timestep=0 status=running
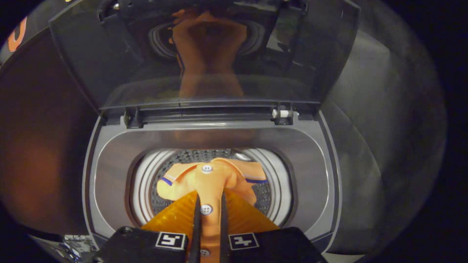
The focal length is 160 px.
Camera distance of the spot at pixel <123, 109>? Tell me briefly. It's 0.227 m away.
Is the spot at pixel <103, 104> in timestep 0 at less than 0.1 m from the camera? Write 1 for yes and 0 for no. 0
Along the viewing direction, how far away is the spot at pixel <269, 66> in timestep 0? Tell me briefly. Depth: 0.197 m.
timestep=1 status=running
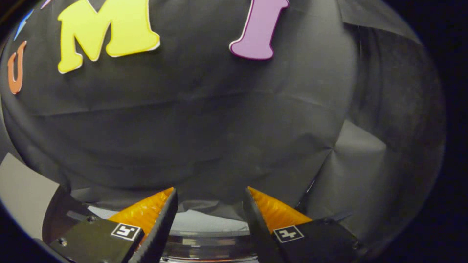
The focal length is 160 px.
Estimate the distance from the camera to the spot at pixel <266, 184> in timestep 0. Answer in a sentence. The camera is 0.231 m from the spot at pixel <266, 184> in timestep 0.
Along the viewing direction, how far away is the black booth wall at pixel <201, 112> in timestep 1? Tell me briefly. It's about 0.466 m away.
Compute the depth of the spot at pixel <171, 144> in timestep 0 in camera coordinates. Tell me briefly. 0.247 m, roughly.
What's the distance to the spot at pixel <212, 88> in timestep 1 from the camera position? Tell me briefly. Approximately 0.421 m.
